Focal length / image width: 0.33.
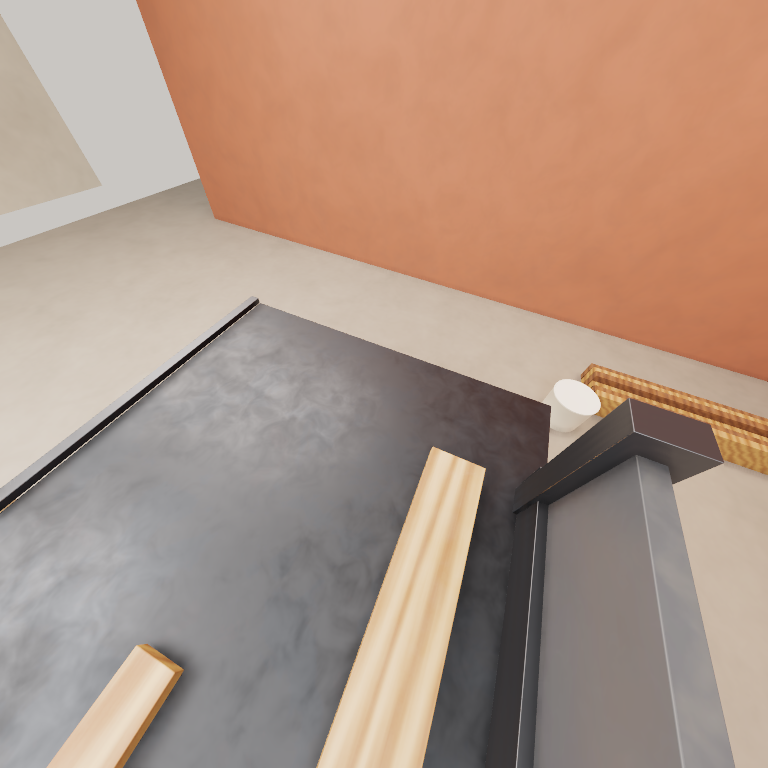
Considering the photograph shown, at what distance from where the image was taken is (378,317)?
239.3 centimetres

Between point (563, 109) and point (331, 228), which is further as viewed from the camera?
point (331, 228)

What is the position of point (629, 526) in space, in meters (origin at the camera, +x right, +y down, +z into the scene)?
(0.301, 0.175, 0.352)

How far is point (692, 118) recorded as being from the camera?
1516 millimetres

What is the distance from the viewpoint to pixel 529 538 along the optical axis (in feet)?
1.788

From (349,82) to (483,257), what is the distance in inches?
60.67

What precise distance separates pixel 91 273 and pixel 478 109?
330.4 cm

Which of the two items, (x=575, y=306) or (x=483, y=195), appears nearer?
(x=483, y=195)

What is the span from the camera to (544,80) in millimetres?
1626

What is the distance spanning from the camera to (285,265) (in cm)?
279.3

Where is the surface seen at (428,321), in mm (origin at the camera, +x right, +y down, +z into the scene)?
(373, -523, 2406)

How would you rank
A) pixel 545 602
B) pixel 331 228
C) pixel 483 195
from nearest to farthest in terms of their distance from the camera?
pixel 545 602 → pixel 483 195 → pixel 331 228

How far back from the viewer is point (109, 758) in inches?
15.09

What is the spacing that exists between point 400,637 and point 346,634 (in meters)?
0.100

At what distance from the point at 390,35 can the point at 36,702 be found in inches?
116.37

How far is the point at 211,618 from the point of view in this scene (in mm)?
501

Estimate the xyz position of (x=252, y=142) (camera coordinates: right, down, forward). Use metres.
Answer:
(-1.156, -2.124, 2.526)

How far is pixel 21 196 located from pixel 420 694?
5.396 m

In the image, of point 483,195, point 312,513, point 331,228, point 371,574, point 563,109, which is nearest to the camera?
point 371,574

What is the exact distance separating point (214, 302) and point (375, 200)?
1.601m

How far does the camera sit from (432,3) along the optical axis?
159.3cm

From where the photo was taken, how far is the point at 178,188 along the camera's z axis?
378.0 centimetres

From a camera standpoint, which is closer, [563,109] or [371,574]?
[371,574]
